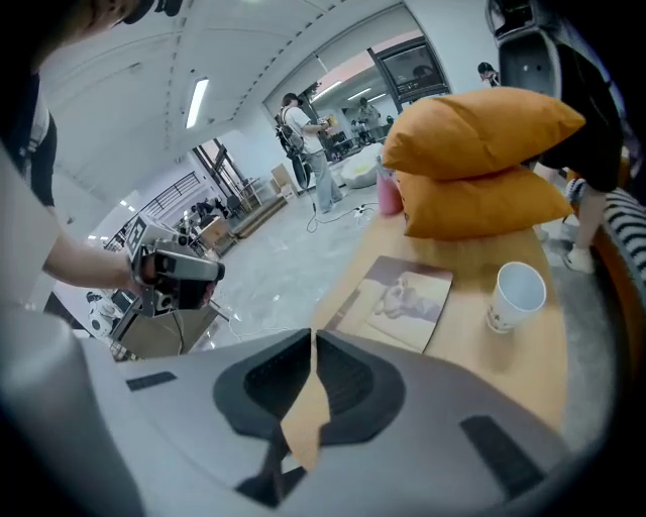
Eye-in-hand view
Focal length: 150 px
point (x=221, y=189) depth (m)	4.54
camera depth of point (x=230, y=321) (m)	1.32
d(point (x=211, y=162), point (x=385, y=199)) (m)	6.32
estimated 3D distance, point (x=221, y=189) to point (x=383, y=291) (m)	5.99
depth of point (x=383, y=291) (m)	0.26
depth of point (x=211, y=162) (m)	4.24
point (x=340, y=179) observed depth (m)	2.67
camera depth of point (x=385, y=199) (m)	0.47
